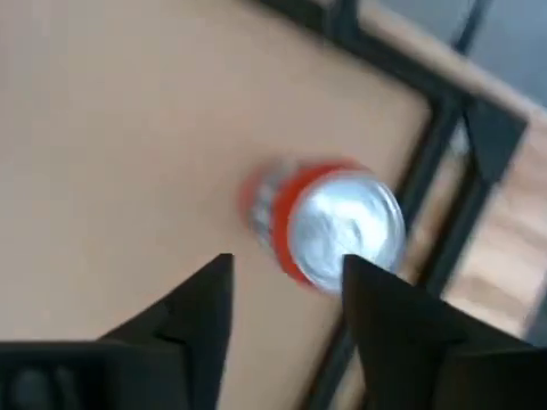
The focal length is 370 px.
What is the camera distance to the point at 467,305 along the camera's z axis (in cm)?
32.3

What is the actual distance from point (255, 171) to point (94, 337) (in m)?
0.164

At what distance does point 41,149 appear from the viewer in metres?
0.228

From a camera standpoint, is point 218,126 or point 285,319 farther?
point 285,319

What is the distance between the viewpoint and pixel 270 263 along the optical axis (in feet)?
0.910

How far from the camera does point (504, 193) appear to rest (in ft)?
1.033

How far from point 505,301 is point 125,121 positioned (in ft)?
1.129

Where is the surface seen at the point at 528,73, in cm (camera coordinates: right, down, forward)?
(20.4, -10.6, 30.4)

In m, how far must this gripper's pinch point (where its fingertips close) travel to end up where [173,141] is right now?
0.169

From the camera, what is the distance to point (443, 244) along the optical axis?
0.303 meters

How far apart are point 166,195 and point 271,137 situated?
8.4cm

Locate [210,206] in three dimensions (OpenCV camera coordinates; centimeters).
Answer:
(-4.5, 0.1, 26.0)

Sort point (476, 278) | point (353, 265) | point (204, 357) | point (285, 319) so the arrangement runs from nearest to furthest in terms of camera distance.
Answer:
point (204, 357)
point (353, 265)
point (285, 319)
point (476, 278)

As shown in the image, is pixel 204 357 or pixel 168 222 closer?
pixel 204 357

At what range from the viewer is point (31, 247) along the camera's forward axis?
0.768 ft

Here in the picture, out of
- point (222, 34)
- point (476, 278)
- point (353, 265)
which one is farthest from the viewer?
point (476, 278)

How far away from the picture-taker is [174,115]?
0.807 feet

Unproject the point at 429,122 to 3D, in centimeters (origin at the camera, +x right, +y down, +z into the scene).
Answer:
(12.0, -6.4, 29.3)

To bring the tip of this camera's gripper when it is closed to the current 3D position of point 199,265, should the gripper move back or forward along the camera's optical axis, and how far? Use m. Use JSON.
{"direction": "forward", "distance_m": 0.154}

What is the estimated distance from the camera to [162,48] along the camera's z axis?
238 mm

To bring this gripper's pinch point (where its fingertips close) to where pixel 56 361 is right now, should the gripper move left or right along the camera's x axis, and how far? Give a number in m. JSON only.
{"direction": "left", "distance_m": 0.026}

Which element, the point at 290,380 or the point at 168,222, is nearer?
the point at 168,222

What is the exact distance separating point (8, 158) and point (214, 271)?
0.209 metres

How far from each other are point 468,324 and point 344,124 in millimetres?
225

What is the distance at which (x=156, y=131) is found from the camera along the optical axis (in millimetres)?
244

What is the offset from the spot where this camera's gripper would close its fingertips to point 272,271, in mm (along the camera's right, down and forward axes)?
(-6, 31, 169)

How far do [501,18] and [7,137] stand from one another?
0.368 metres
